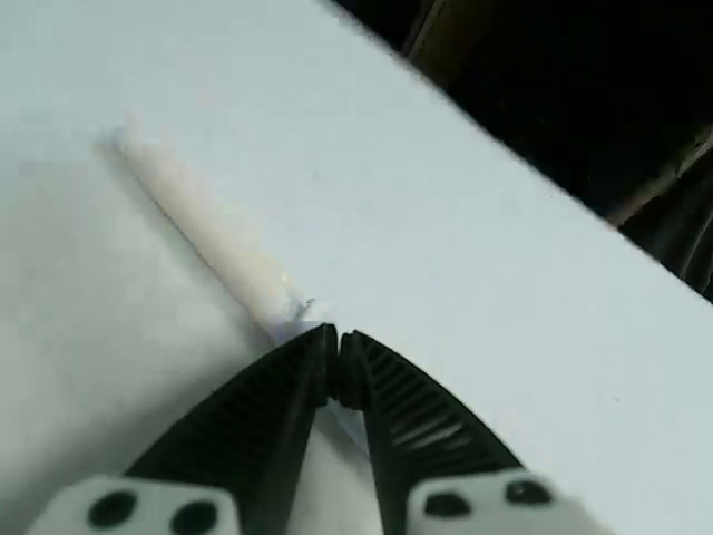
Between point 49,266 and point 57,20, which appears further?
point 57,20

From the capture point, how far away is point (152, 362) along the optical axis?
0.142 m

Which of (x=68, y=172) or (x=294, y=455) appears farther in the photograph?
(x=68, y=172)

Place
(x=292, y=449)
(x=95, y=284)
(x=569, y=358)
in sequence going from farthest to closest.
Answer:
(x=569, y=358), (x=95, y=284), (x=292, y=449)

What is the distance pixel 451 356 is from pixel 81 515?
13.1 cm

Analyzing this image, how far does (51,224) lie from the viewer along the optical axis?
5.94 inches

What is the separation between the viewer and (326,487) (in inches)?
5.66

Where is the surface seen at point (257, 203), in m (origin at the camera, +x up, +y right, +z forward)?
(0.024, -0.041, 0.187)

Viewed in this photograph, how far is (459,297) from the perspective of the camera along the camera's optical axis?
0.654ft

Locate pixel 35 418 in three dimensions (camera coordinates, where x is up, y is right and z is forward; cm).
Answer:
(-3.7, -8.2, 12.3)

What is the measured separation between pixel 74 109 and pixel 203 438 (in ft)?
0.458

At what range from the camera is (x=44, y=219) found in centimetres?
15.1

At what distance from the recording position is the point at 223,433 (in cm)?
9.8

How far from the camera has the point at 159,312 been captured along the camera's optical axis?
15.1 cm

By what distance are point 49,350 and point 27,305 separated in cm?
1.4

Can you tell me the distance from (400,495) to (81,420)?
9.0 cm

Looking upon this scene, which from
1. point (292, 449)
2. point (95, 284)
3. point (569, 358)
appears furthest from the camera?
point (569, 358)

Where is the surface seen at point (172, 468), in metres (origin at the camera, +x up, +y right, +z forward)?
(-0.035, -0.034, 0.088)

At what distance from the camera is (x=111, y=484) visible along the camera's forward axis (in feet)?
0.264

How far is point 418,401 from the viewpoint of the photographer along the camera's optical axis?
0.108 meters

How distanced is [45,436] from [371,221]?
129 millimetres
